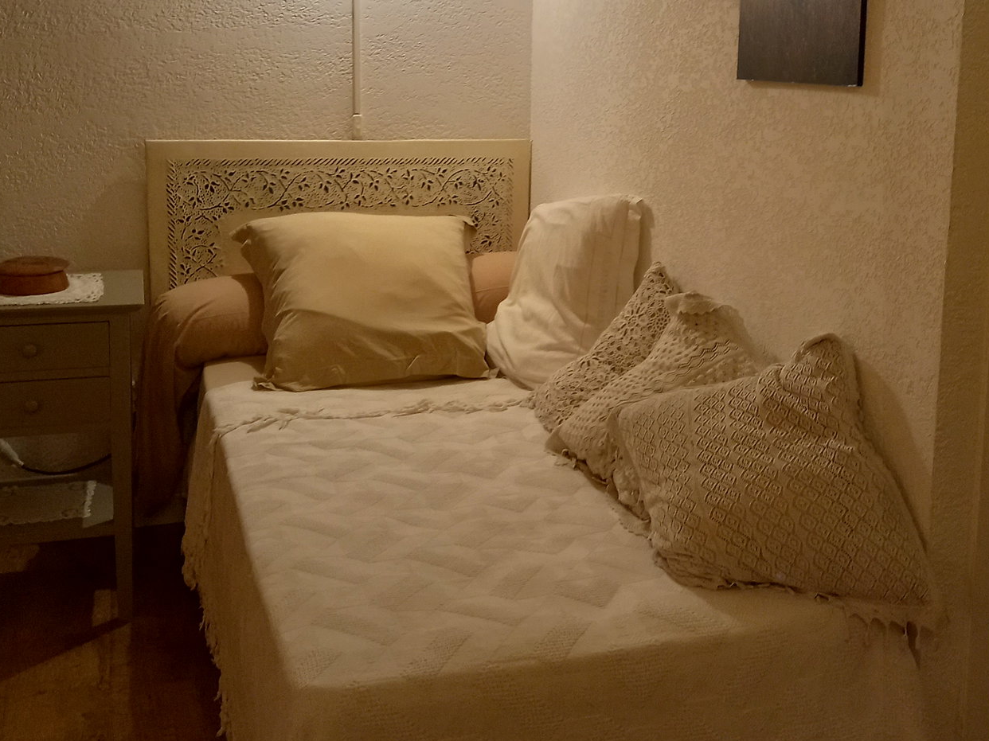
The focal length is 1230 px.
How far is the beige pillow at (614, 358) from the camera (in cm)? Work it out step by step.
Endpoints: (676, 283), (542, 426)
Actual span ≈ 38.6 cm
Apparent span = √((676 - 542)² + (426 - 283)²) = 196 px
Depth = focal length × actual span / apparent span = 1230 × 38.6 / 196 = 242.2 cm
